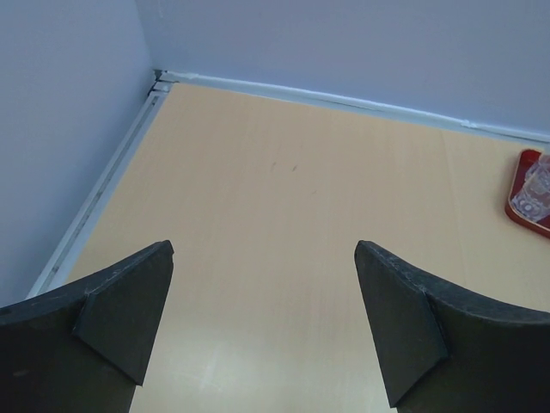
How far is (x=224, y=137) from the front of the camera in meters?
0.558

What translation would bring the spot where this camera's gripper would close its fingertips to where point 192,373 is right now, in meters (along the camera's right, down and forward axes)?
(-0.086, 0.158, 0.210)

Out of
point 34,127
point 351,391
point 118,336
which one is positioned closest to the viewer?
point 118,336

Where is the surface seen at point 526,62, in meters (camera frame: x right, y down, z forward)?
(0.399, -0.239, 0.533)

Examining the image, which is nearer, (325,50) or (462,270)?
(462,270)

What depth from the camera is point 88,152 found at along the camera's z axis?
49.7cm

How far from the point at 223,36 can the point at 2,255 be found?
46.6 cm

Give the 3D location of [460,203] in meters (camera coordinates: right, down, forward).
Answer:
(0.284, -0.012, 0.518)

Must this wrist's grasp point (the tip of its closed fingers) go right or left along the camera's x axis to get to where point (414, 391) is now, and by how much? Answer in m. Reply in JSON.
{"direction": "right", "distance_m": 0.043}

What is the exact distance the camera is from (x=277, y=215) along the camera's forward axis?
1.575ft

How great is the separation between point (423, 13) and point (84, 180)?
22.14 inches

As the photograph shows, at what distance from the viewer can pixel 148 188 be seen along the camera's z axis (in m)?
0.489

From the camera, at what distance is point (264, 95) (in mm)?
629

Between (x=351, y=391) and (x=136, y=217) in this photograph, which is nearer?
(x=351, y=391)

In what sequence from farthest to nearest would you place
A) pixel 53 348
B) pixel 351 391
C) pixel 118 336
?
1. pixel 351 391
2. pixel 118 336
3. pixel 53 348

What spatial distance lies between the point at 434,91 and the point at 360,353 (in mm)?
475

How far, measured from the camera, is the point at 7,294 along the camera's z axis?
38.9 cm

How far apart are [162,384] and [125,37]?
520 millimetres

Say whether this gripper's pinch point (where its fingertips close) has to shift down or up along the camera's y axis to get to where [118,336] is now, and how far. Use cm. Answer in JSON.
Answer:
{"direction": "down", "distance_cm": 2.1}

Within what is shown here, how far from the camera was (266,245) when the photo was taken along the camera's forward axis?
0.453 metres

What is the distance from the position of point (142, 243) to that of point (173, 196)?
81mm

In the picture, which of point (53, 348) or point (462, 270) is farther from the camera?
point (462, 270)

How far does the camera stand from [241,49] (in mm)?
598

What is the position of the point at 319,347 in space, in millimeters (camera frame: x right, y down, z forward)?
(48, 156, 386)

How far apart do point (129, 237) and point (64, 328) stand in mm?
395

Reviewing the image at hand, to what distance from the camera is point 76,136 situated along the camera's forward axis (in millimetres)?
466

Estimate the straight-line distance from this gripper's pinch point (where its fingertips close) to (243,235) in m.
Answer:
0.312
